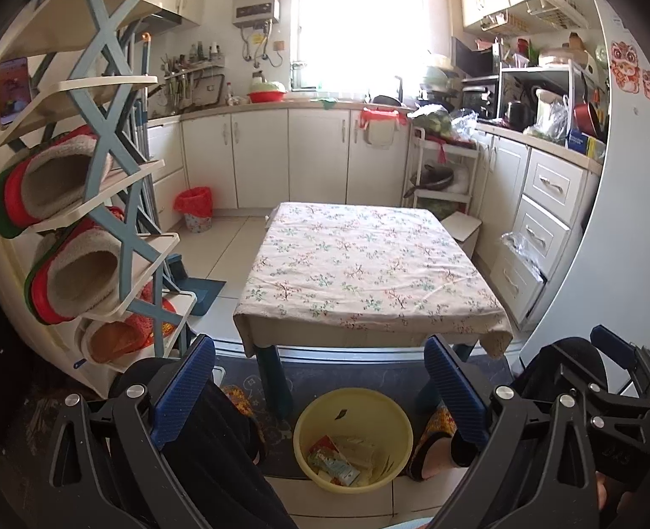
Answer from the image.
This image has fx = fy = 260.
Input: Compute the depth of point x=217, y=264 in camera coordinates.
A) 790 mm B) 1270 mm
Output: B) 1270 mm
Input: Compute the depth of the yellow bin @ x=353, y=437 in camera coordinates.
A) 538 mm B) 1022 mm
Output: A) 538 mm
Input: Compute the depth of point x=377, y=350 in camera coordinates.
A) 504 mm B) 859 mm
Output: B) 859 mm
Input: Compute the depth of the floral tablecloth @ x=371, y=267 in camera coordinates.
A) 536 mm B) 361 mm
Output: A) 536 mm
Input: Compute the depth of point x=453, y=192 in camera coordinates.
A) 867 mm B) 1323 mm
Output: B) 1323 mm
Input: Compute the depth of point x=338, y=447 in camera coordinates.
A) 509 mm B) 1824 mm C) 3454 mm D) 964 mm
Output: A) 509 mm
